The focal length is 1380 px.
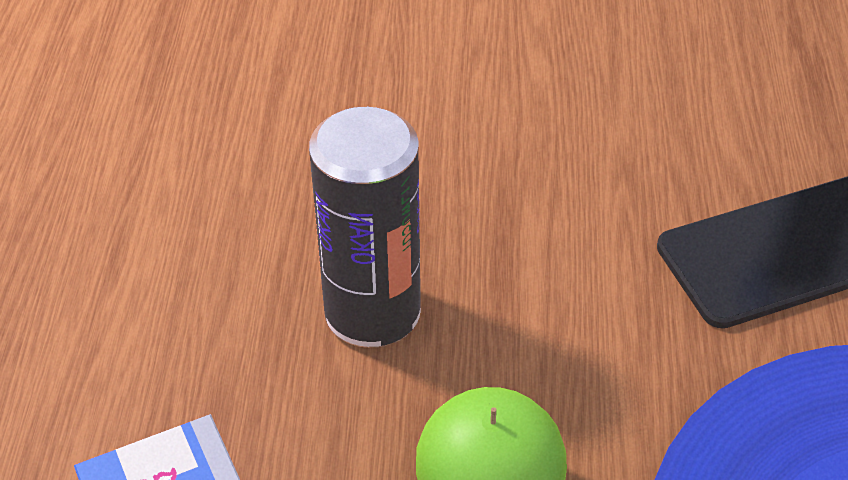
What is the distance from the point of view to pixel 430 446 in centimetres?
64.2

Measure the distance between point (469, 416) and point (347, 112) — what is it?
161mm

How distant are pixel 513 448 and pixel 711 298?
0.617 ft

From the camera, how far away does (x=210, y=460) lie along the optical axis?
61.8 cm

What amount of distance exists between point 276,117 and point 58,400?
241 millimetres

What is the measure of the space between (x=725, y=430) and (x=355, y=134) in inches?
9.37

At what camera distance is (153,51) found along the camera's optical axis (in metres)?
0.92

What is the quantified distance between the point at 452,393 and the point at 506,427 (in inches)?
3.84

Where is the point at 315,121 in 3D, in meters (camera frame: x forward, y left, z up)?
(0.873, 0.069, 0.075)

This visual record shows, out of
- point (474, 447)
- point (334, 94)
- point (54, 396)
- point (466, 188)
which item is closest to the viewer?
point (474, 447)

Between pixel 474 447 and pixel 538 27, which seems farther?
pixel 538 27

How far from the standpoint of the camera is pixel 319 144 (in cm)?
66.4

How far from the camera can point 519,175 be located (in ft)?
2.75

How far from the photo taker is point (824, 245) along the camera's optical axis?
787 mm

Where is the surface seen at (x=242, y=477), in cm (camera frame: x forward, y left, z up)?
(69.4, 9.1, -11.9)

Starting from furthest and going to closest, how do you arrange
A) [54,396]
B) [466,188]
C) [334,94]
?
[334,94] → [466,188] → [54,396]

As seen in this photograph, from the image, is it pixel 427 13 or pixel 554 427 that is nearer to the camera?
pixel 554 427

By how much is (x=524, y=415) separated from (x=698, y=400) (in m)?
0.13

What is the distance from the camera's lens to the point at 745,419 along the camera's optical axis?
27.60 inches

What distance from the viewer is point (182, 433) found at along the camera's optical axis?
2.059ft

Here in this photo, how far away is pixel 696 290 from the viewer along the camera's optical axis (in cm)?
76.5

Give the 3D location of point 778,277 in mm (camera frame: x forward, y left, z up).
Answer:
(771, -198, -21)
